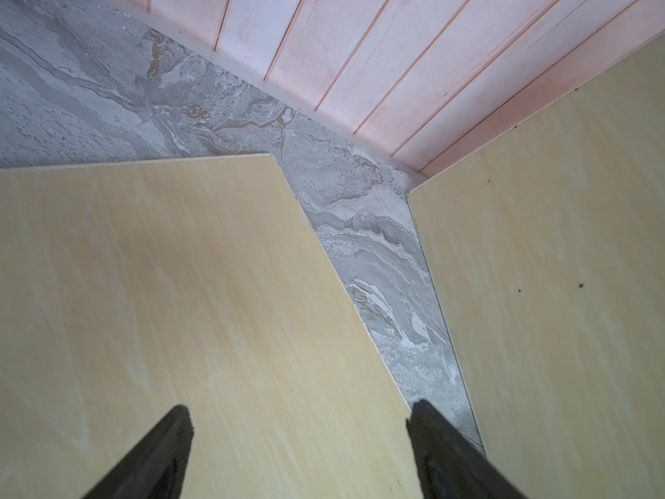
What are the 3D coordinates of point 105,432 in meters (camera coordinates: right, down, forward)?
(-0.132, 0.099, 0.146)

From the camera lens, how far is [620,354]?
0.772 feet

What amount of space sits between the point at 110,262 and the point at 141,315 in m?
0.040

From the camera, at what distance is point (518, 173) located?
11.70 inches

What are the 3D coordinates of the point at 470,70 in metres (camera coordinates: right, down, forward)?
(0.159, -0.196, 0.353)

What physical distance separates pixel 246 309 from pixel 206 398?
0.065m

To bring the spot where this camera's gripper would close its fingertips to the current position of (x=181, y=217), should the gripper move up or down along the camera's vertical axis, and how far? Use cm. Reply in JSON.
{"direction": "up", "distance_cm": 7.6}

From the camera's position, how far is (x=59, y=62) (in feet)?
0.643

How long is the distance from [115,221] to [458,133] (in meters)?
0.438

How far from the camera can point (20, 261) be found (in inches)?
5.79

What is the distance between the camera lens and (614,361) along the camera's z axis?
23.7cm

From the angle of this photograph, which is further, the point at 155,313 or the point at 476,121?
the point at 476,121

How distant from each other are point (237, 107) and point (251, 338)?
21.9 centimetres

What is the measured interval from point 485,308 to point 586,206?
13.1 centimetres

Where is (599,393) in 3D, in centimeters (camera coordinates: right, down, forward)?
(21.2, 10.8, 24.7)

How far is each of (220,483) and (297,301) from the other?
13.1cm

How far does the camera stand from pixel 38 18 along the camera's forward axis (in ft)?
0.648

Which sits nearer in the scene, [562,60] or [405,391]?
[405,391]

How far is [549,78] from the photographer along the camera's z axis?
37.1cm

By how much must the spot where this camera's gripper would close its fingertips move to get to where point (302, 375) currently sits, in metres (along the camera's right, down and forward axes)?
(-0.015, 0.044, 0.132)

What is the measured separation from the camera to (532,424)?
0.975 feet

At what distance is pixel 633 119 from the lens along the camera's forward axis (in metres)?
0.236

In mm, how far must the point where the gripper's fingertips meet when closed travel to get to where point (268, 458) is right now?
135

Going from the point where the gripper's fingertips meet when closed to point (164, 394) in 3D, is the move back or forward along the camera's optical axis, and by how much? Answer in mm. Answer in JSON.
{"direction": "forward", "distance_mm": 75}

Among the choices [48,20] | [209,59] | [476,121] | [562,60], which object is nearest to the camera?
[48,20]

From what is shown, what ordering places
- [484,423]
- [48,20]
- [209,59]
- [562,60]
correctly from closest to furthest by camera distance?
1. [48,20]
2. [209,59]
3. [484,423]
4. [562,60]

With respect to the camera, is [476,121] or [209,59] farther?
[476,121]
